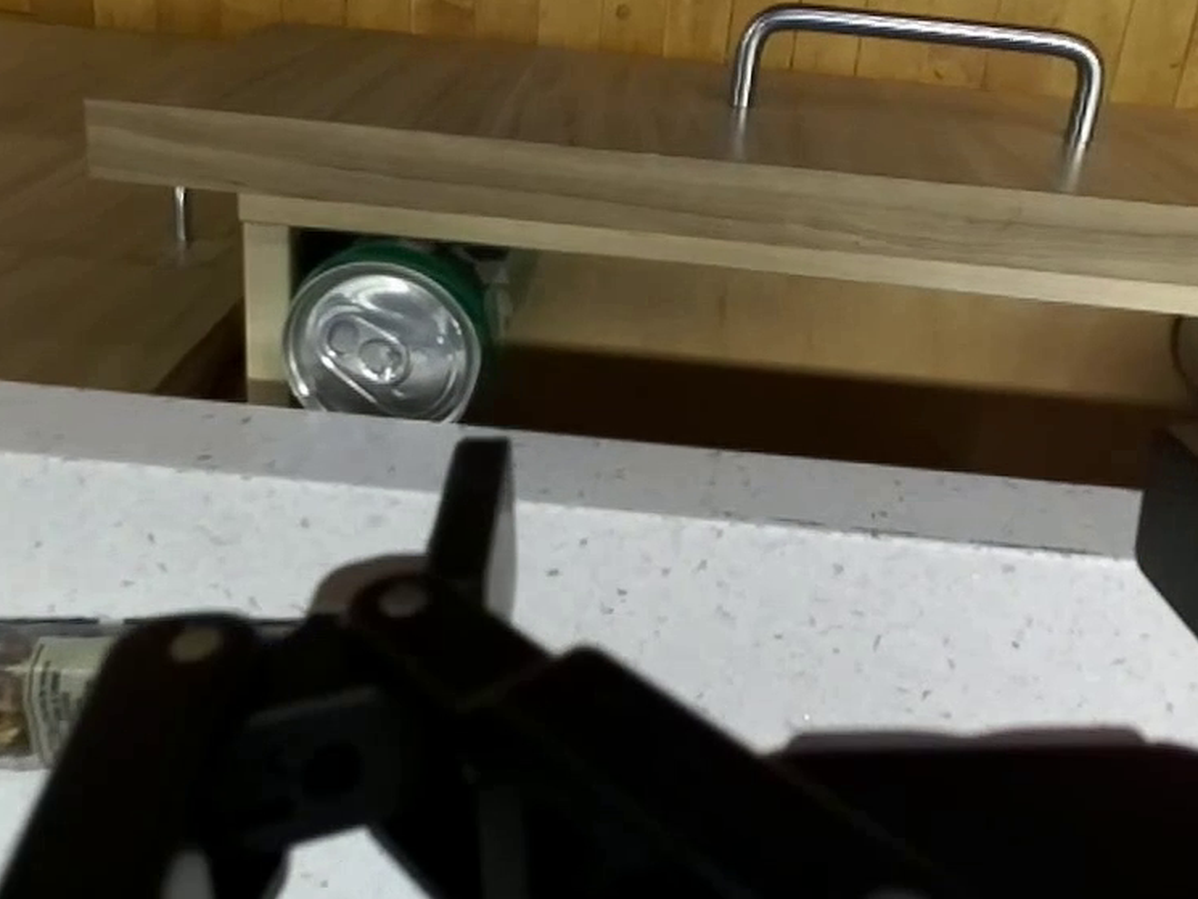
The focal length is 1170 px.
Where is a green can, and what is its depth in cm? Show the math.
Location: (399, 309)
Endpoints: (286, 316), (500, 338)
Apparent size = sqrt((500 - 286)^2 + (338 - 316)^2) = 215 px
Real size: about 5.7 cm
Depth = focal length * real size / apparent size = 1170 * 5.7 / 215 = 31.0 cm
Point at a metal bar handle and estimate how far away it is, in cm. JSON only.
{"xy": [793, 16], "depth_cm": 33.8}
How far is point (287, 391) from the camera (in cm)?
32.6
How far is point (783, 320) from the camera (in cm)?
41.2
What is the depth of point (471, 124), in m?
0.296
